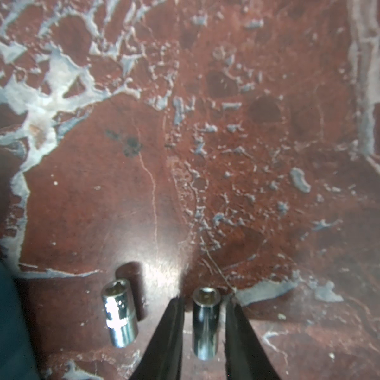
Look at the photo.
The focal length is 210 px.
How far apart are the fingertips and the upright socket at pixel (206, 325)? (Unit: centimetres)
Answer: 0.8 centimetres
